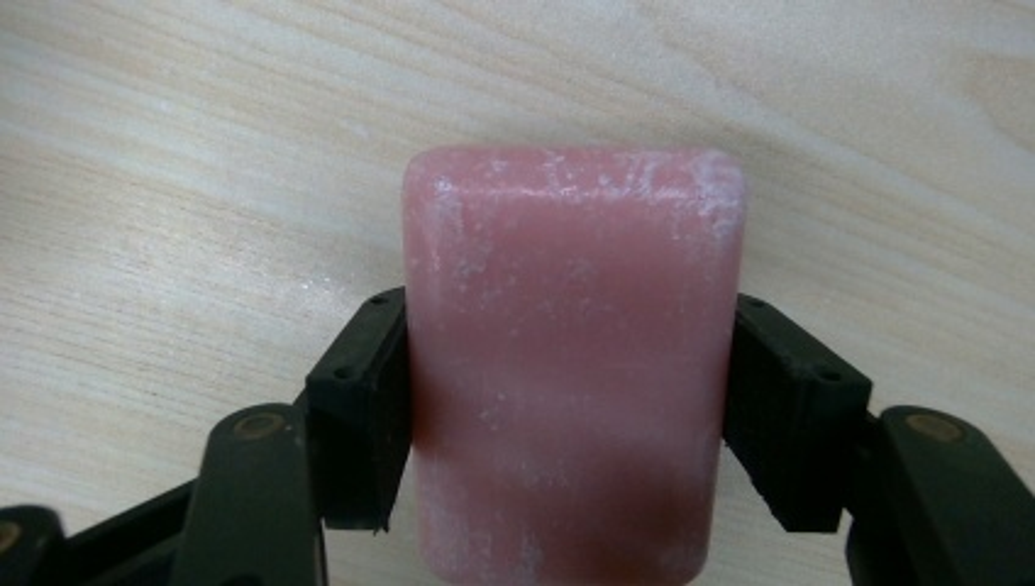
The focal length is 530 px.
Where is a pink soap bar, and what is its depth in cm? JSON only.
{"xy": [572, 242], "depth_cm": 7.2}
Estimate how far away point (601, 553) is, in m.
0.083
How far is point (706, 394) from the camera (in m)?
0.079
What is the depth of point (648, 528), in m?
0.082
